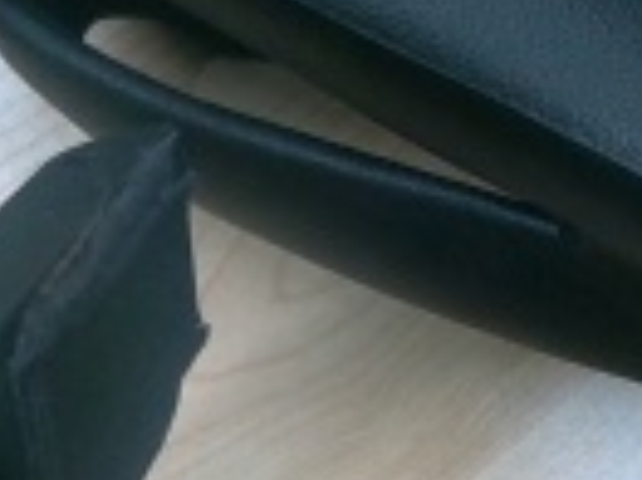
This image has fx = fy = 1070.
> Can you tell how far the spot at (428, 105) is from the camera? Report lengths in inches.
Depth: 4.8 in.
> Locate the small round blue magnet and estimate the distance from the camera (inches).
The camera can't see the small round blue magnet from here.
